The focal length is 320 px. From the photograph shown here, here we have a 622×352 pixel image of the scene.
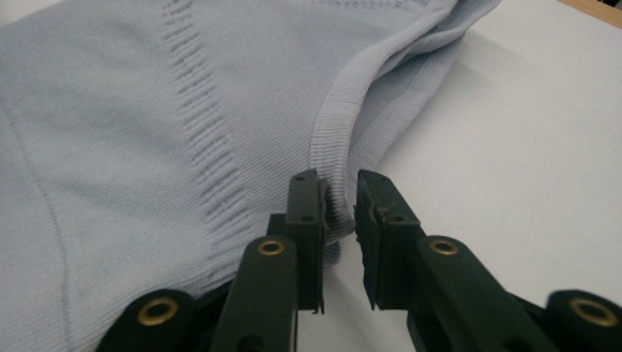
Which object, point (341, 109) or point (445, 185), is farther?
point (445, 185)

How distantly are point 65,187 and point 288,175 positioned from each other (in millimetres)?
66

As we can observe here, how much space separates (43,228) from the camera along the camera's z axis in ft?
0.294

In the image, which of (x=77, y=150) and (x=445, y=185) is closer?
(x=77, y=150)

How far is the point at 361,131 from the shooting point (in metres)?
0.143

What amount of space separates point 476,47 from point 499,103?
2.25 inches

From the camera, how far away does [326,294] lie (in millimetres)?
120

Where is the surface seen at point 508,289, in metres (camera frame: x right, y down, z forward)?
(0.078, 0.045, 0.125)

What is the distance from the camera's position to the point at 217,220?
0.092 metres

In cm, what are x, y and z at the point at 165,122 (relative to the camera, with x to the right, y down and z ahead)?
(-4.6, -1.7, 10.0)

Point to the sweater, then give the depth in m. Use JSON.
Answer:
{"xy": [110, 147], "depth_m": 0.099}

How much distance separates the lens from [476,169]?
15.9 centimetres

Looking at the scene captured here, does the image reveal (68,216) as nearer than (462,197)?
Yes

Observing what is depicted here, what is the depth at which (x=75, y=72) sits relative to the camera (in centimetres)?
11.1

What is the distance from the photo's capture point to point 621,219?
0.148m

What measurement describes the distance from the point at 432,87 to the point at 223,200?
0.134 metres

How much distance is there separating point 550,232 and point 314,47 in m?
0.132

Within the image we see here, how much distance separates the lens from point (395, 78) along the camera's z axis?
17.2 centimetres
